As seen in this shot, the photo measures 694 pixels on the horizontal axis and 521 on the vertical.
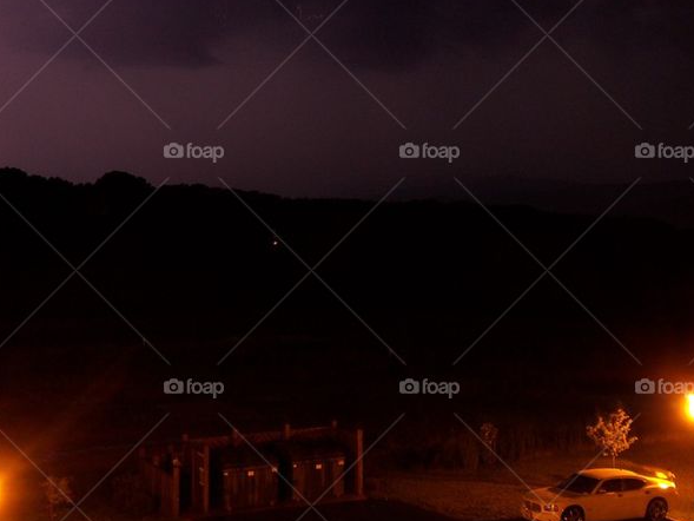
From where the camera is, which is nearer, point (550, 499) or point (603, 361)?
point (550, 499)

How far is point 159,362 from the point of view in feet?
140

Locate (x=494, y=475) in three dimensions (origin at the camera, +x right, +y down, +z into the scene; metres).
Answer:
(3.52, 5.13, 24.27)

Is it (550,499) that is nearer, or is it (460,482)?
(550,499)

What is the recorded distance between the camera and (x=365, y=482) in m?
22.8

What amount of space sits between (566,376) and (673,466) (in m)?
16.8

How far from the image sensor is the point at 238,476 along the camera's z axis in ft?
68.0

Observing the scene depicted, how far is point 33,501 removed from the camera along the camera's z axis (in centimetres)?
2116

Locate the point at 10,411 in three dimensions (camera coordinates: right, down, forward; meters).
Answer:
(-10.48, 4.71, 32.54)

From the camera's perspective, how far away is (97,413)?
32712 mm

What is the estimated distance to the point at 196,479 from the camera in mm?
20791

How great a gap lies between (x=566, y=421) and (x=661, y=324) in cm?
3362

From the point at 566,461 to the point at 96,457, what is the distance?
460 inches

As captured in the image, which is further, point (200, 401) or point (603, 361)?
point (603, 361)

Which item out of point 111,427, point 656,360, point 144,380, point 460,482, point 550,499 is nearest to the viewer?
point 550,499

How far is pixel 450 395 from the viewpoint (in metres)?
35.6

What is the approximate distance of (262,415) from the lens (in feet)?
107

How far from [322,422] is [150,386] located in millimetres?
9700

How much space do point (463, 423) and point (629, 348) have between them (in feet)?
83.2

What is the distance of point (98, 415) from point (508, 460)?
1359cm

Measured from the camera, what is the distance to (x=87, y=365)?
41.5 meters

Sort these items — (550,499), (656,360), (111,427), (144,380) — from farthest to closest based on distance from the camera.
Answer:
(656,360)
(144,380)
(111,427)
(550,499)

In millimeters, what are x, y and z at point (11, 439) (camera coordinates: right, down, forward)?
(-9154, 4868, 28547)
